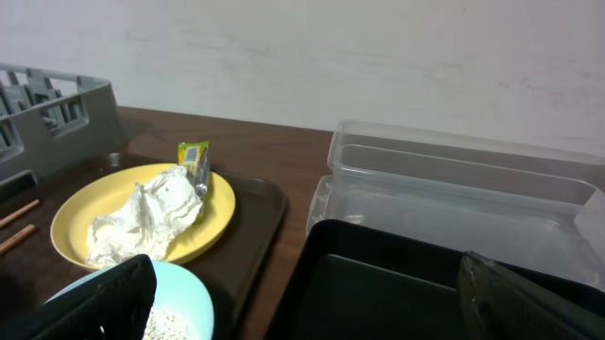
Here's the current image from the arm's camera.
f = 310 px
What's the distance from the claw tips to the light blue bowl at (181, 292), in millimetres? A rough figure will do.
180

tcp to the black tray at (371, 291) along the approach axis, how far
Give it in millimetres. A rough figure will do.
145

Need to align with the black tray at (371, 291): what's my horizontal and vertical correction, in millimetres? A rough figure will do. Use signs: + is right and up.
67, -156

